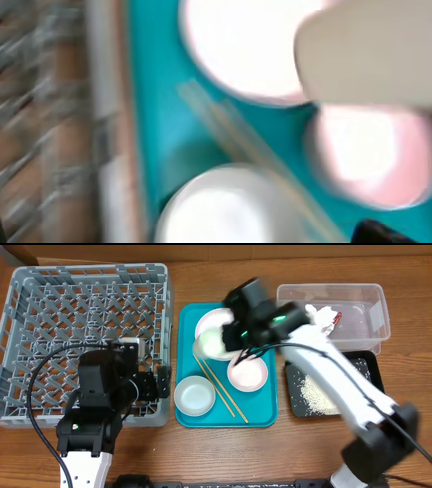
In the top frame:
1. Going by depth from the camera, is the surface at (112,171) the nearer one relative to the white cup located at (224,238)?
yes
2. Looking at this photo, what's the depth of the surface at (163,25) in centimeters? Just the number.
36.7
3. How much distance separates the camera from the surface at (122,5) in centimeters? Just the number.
35.8
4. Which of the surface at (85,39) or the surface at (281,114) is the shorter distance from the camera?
surface at (85,39)
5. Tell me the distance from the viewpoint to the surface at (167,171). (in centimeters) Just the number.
32.6
